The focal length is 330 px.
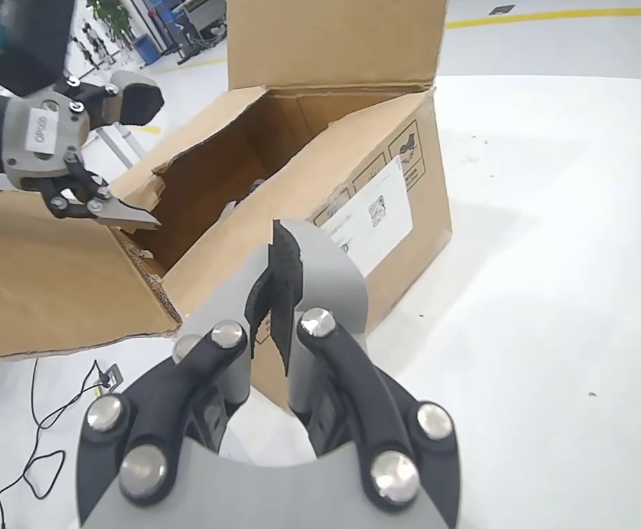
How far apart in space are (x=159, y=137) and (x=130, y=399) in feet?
11.246

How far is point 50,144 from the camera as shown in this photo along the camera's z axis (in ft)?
0.670

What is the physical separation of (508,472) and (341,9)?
379 millimetres

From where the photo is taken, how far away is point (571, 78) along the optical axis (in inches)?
17.17

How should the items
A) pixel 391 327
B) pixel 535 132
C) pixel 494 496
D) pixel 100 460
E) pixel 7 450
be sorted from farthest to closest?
pixel 7 450, pixel 535 132, pixel 391 327, pixel 494 496, pixel 100 460

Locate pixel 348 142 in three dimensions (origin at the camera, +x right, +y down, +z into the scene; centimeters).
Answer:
(2.0, -9.4, 25.8)

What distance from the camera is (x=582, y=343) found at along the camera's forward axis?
0.257m

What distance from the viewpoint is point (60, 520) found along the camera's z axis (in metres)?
0.937

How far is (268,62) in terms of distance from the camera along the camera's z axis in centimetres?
36.7

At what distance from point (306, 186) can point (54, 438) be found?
1517 mm

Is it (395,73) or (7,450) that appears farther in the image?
(7,450)

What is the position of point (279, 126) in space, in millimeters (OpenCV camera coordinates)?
(-54, -171, 404)

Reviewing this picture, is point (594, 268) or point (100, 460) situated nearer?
point (100, 460)

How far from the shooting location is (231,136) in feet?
1.391

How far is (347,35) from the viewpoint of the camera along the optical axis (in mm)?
285

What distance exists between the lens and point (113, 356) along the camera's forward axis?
129.3cm

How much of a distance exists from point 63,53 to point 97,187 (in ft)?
0.328

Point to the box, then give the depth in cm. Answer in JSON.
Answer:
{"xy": [331, 30], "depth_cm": 29.7}
